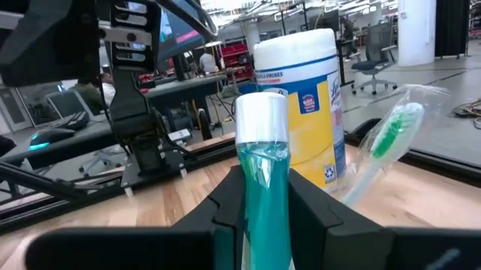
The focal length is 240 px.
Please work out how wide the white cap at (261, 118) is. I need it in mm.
Close to 21 millimetres.
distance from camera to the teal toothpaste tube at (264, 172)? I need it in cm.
Close to 8.9 centimetres.
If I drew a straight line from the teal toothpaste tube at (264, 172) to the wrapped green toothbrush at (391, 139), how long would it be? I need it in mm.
Somewhere around 60 millimetres.
